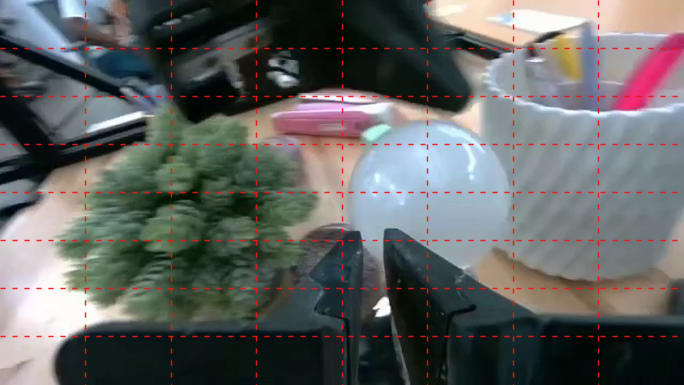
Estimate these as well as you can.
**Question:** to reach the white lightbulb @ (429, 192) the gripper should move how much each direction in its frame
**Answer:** 1.9cm right, then 1.3cm up, then 1.7cm forward

